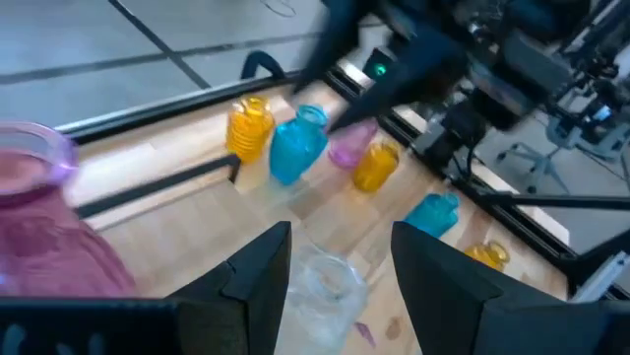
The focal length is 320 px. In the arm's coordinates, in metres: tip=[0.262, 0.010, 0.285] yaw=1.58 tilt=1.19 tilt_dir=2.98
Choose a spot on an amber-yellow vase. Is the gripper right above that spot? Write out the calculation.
Amber-yellow vase: pixel (250, 117)
Spot straight below the gripper: below the picture
Error right in the picture: about -0.035 m
Error up in the picture: about 0.340 m
Picture right, in the arm's axes = (cos(yaw), sin(yaw)) = (cos(1.58), sin(1.58)) = (-0.009, 1.000)
Picture up, in the arm's axes = (-sin(yaw), cos(yaw)) = (-1.000, -0.009)
Move = error right * picture right + error up * picture up = -0.035 * (-0.009, 1.000) + 0.340 * (-1.000, -0.009) = (-0.340, -0.038) m
New position = tip + move = (0.262, 0.010) + (-0.340, -0.038) = (-0.078, -0.028) m
Length of the move = sqrt((-0.340)^2 + (-0.038)^2) = 0.342 m
Lined up (within 0.02 m)? 0.342 >= 0.02, so no
